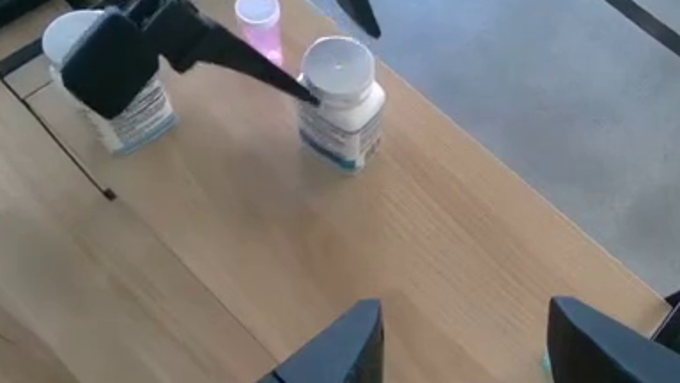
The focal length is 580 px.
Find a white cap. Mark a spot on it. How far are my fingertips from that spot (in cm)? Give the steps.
Where the fingertips would meet: at (474, 322), depth ≈ 10.9 cm
White cap: at (335, 59), depth ≈ 31.6 cm
Forward = object depth − fingertip depth = 31.6 − 10.9 = 20.7 cm
Right of the fingertips ≈ -5.6 cm
Down from the fingertips ≈ -10.9 cm
Total distance = √(forward² + right² + down²) = √(20.7² + (-5.6)² + (-10.9)²) = 24.1 cm
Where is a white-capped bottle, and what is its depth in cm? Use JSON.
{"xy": [340, 125], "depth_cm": 33.2}
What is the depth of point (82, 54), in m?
0.260
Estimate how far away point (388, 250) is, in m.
0.364
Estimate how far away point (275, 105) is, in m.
0.394
